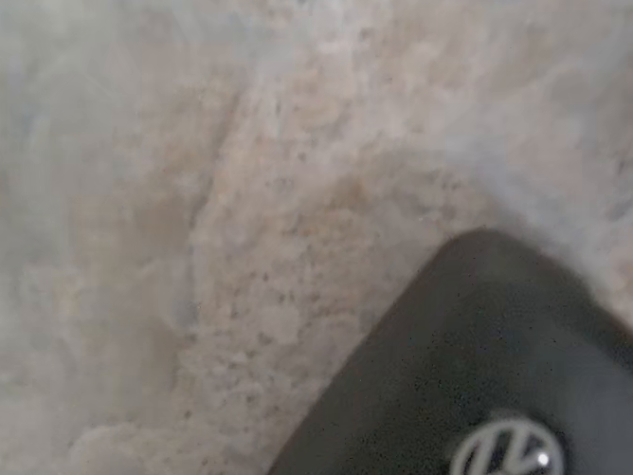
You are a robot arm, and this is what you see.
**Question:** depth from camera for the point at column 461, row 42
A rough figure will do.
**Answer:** ~7 centimeters

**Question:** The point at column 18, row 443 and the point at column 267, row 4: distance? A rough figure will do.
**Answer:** ~6 centimeters

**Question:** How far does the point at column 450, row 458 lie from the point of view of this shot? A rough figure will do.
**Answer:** ~6 centimeters

